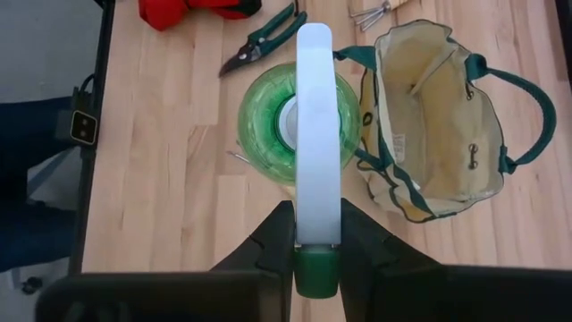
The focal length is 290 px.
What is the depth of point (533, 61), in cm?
43.4
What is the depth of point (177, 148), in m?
0.450
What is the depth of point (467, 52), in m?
0.291
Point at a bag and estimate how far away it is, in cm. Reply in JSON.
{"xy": [433, 164], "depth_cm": 38.9}
